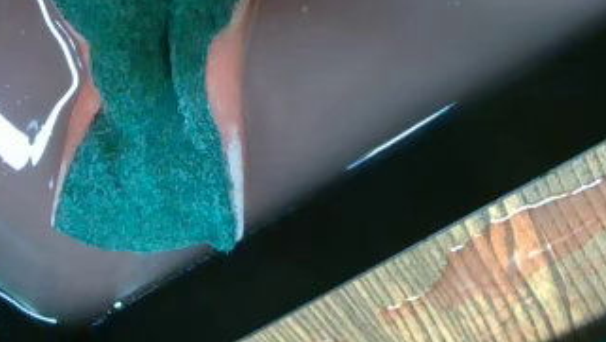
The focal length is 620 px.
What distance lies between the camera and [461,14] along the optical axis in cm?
16.7

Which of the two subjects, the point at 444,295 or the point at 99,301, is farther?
the point at 444,295

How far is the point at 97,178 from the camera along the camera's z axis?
0.149 metres

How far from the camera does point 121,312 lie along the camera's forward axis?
0.218 m

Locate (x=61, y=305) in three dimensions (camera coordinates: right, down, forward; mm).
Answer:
(-84, 46, 216)

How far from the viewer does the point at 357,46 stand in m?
0.170

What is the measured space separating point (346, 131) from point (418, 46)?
33 mm

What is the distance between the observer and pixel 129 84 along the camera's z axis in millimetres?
134

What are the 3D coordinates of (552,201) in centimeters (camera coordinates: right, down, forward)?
(9.0, 1.1, 22.0)

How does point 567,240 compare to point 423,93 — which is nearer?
point 423,93

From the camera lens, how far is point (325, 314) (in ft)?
0.792

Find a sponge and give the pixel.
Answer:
(146, 82)

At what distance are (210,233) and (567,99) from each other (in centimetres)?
10.3

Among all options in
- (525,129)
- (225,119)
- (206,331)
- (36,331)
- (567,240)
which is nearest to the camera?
(225,119)

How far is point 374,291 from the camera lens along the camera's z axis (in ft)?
0.779

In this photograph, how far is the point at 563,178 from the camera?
0.215 m

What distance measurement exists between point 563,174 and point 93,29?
163 millimetres
